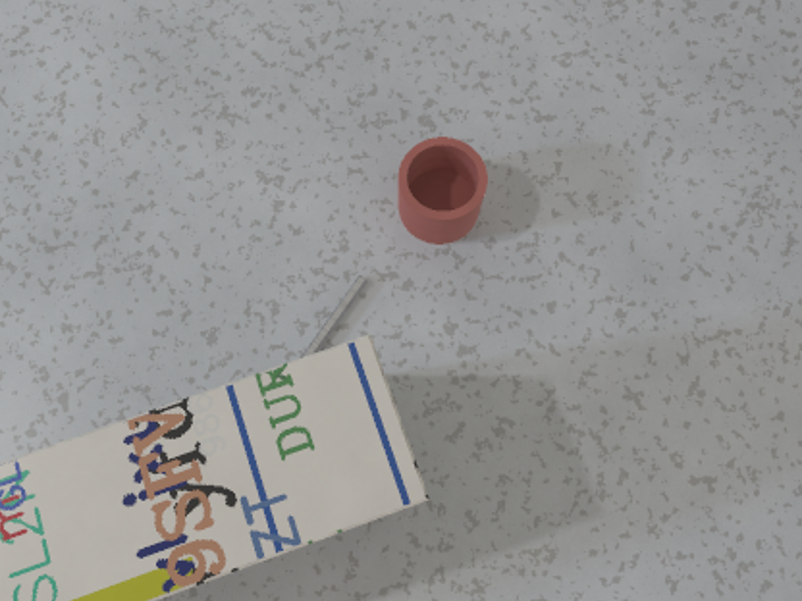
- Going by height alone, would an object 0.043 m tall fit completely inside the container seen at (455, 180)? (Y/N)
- N
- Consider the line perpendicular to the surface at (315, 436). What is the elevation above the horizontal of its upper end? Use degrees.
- 90 deg
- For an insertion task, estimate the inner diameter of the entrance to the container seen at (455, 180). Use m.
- 0.026 m
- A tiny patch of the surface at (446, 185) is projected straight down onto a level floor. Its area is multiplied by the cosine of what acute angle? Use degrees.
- 0 deg
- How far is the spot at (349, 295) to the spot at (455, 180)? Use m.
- 0.061 m
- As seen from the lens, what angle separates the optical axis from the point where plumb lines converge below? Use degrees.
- 15 deg
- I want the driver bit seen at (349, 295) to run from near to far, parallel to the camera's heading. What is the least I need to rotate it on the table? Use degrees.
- 33 deg
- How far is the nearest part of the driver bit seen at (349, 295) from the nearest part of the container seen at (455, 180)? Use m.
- 0.026 m
